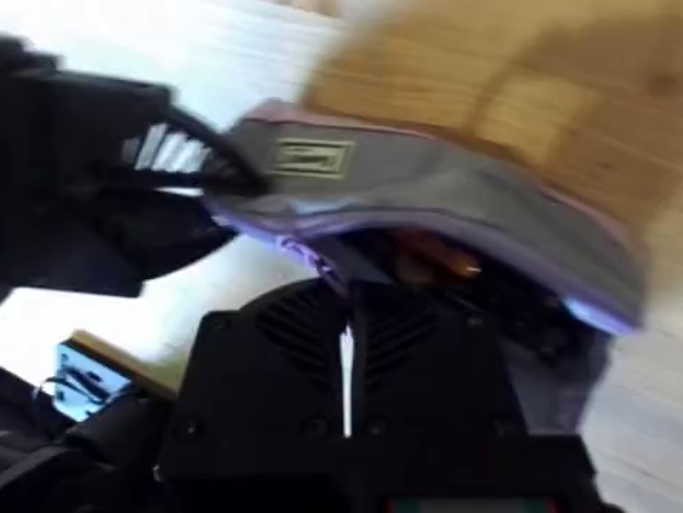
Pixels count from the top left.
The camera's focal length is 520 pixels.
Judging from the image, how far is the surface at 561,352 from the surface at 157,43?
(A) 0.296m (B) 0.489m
A
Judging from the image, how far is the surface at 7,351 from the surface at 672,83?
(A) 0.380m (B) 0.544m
B
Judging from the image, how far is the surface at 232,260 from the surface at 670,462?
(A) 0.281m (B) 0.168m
A
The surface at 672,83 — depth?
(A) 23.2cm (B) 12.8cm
A
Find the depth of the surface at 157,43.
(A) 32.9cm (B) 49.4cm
A
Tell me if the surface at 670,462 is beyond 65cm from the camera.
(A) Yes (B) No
B
